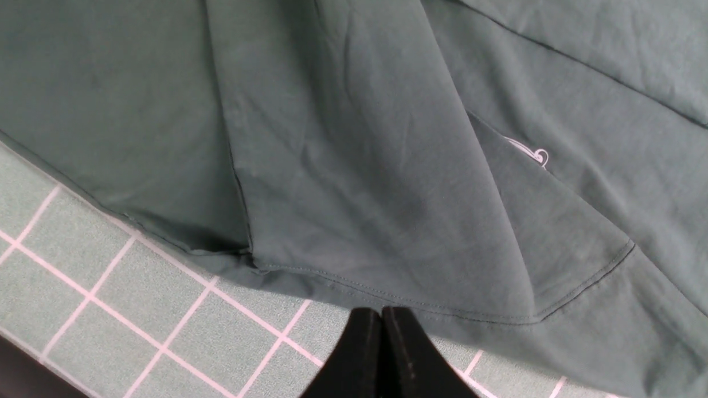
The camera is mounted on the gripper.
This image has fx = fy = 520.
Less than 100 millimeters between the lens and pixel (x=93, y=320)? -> no
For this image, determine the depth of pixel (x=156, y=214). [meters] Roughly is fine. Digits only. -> 0.28
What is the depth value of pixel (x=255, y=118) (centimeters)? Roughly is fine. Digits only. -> 29
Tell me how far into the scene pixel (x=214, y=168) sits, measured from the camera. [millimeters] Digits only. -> 291
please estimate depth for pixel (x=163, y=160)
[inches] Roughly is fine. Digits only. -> 11
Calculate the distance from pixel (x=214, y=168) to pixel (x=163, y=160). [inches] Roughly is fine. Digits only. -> 1
